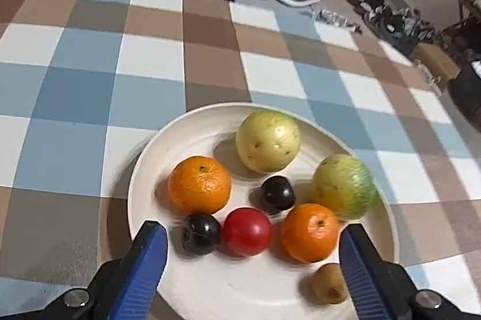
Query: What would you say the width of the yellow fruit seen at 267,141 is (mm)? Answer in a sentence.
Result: The estimated width of the yellow fruit seen at 267,141 is 49 mm.
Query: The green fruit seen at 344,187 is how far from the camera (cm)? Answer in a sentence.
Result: The green fruit seen at 344,187 sits 24.7 cm from the camera.
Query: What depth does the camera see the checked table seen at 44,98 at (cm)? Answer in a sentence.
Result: The checked table seen at 44,98 sits 25.9 cm from the camera.
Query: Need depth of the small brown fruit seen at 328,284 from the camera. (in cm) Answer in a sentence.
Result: The camera sees the small brown fruit seen at 328,284 at a depth of 21.2 cm.
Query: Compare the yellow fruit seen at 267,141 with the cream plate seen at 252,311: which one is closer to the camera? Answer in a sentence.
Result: The nearer to the camera, of the yellow fruit seen at 267,141 and the cream plate seen at 252,311, is the cream plate.
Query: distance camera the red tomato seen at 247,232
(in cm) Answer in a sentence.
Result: The red tomato seen at 247,232 sits 21.5 cm from the camera.
